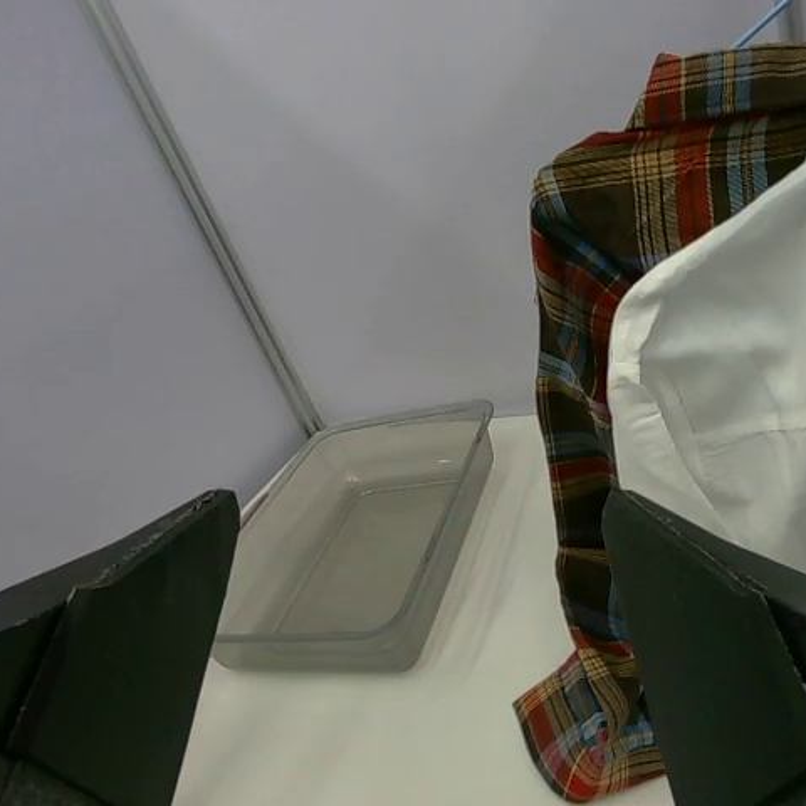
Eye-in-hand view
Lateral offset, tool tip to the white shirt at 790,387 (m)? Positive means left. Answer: -0.175
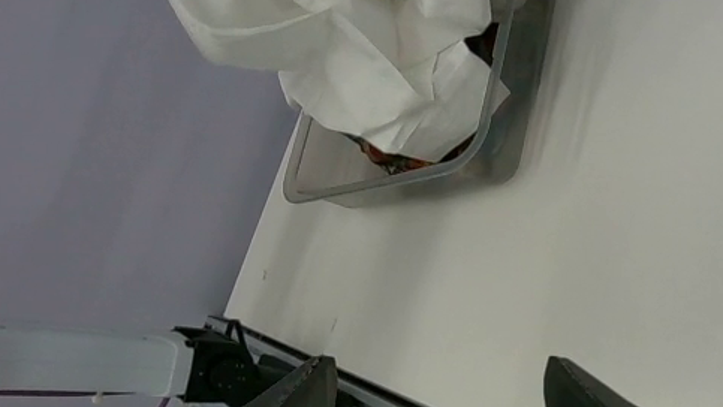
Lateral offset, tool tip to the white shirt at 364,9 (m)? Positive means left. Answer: 0.064
